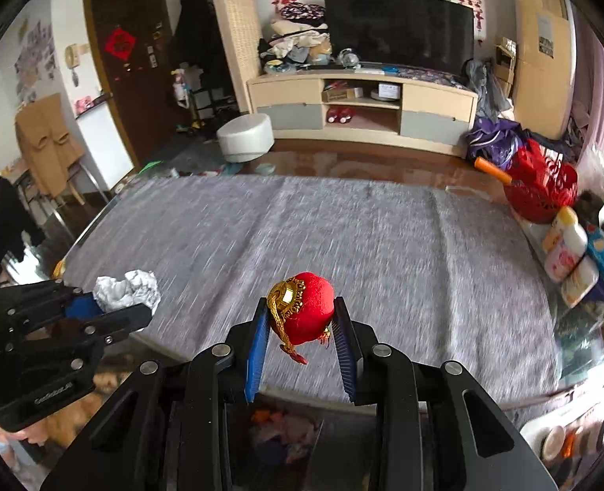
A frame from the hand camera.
The camera sees pixel column 294, row 364 at a depth of 0.250 m.
In this image, the depth of pixel column 455, row 174 is roughly 1.169 m.
The front-to-back separation from pixel column 262, row 206 back to pixel column 312, row 60 is 0.895 m.
The z-distance from the camera to pixel column 124, row 197 is 0.579 m.
